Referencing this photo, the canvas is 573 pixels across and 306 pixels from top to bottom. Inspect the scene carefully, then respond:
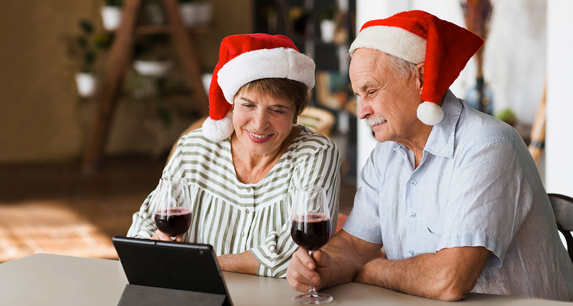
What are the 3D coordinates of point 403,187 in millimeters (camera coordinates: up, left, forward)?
(-92, -315, 1617)

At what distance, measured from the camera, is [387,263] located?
56.5 inches

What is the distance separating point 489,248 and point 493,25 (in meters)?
2.82

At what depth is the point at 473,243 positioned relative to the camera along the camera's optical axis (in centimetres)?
133

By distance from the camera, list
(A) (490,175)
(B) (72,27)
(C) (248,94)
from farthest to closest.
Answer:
1. (B) (72,27)
2. (C) (248,94)
3. (A) (490,175)

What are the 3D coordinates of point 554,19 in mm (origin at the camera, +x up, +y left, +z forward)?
(601, -1208, 2701)

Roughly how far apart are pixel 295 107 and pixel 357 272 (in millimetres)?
601

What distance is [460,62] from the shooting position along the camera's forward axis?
1537 millimetres

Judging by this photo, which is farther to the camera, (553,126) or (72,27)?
(72,27)

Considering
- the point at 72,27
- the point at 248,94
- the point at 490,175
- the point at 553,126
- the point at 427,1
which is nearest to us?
the point at 490,175

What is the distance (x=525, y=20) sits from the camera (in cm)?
354

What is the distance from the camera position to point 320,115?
3.11m

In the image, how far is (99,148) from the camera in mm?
6211

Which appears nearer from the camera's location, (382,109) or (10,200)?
(382,109)

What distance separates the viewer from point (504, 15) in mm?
3729

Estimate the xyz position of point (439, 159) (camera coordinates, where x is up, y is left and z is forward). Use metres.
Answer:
(-0.02, -0.39, 1.53)

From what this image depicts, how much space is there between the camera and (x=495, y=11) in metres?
3.79

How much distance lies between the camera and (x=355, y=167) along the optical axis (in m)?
5.24

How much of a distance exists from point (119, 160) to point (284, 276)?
18.0ft

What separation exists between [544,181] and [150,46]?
14.9 feet

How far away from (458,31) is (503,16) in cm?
244

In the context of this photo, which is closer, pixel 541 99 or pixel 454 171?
pixel 454 171

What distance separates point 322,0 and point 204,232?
13.9 feet
